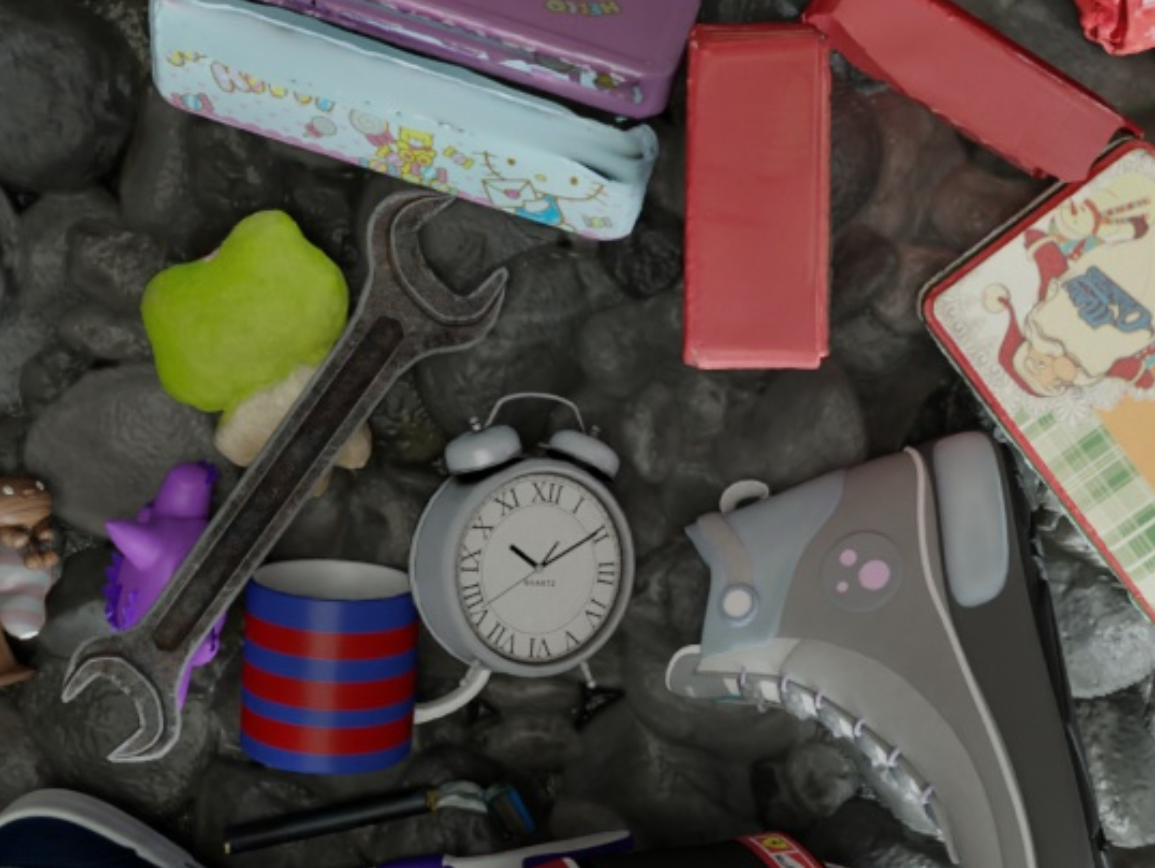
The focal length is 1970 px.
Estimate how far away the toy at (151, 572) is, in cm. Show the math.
Edges: (171, 468), (179, 704)
Physical size across the view ≈ 10.2 cm
Size in pixels = sqrt((179 - 171)^2 + (704 - 468)^2) = 236 px
Distance = focal length * physical size / size in pixels = 1970 * 10.2 / 236 = 85.1 cm
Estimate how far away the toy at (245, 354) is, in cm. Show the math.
Edges: (171, 398), (323, 251)
Physical size across the view ≈ 9.0 cm
Size in pixels = sqrt((323 - 171)^2 + (398 - 251)^2) = 211 px
Distance = focal length * physical size / size in pixels = 1970 * 9.0 / 211 = 84.0 cm
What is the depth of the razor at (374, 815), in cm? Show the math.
Edges: (224, 831), (530, 809)
Physical size across the view ≈ 13.9 cm
Size in pixels = sqrt((530 - 224)^2 + (831 - 809)^2) = 307 px
Distance = focal length * physical size / size in pixels = 1970 * 13.9 / 307 = 89.2 cm
